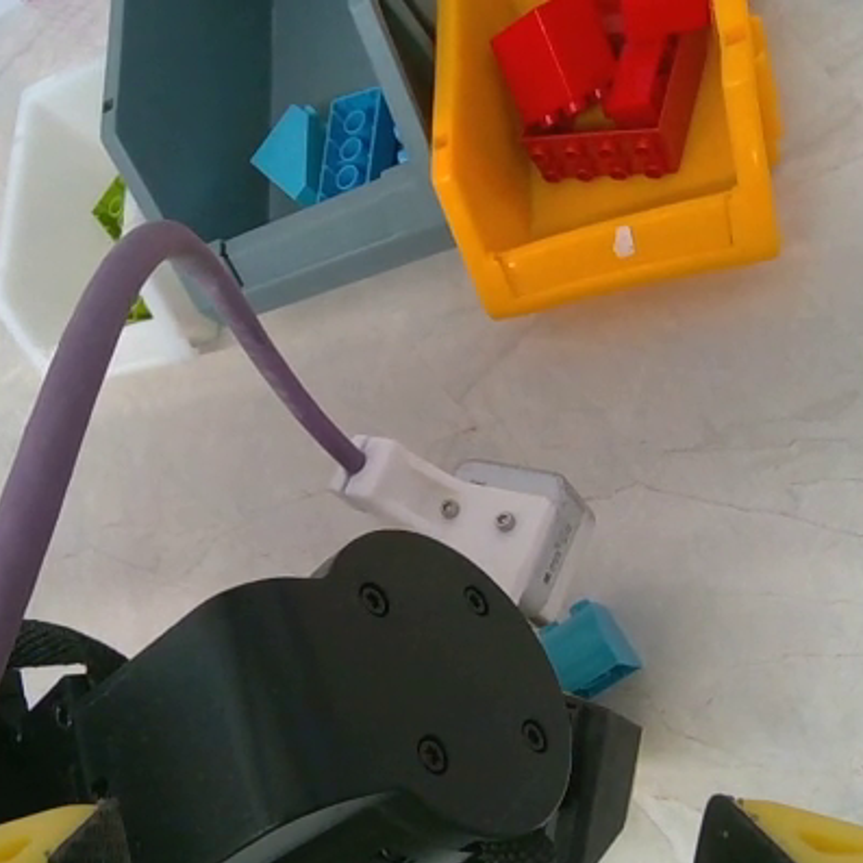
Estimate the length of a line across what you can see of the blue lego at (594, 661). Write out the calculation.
Physical size ~ 3.0 cm
Endpoints: (568, 618), (610, 687)
Size in the image = sqrt((610 - 568)**2 + (687 - 618)**2) = 81 px
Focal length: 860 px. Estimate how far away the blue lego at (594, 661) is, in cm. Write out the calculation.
Depth = focal length * physical size / size in the image = 860 * 3.0 / 81 = 31.9 cm
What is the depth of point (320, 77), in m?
0.49
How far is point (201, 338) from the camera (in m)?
0.47
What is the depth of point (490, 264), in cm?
35.6
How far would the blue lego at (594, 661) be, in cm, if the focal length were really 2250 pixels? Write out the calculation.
Depth = focal length * physical size / size in the image = 2250 * 3.0 / 81 = 83.3 cm
